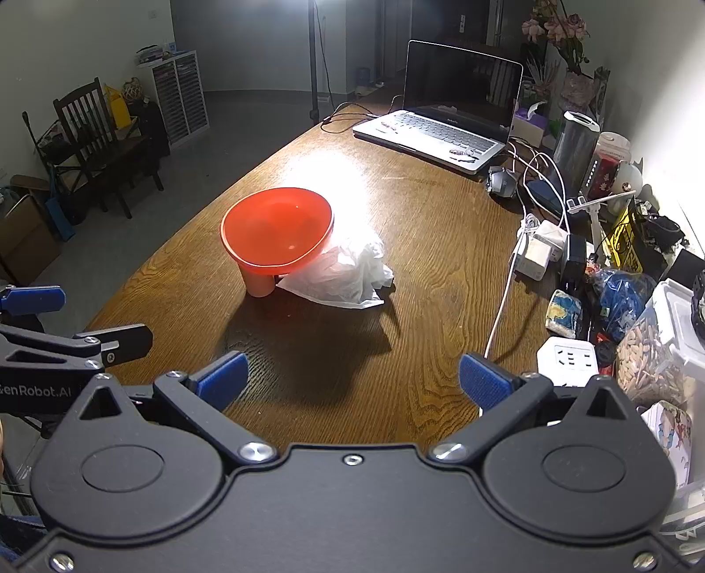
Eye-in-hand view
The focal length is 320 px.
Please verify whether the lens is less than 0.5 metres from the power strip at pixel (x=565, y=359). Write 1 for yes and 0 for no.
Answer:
1
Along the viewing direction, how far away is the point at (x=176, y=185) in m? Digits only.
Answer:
2.057
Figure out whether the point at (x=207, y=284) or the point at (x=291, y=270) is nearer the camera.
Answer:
point at (x=291, y=270)
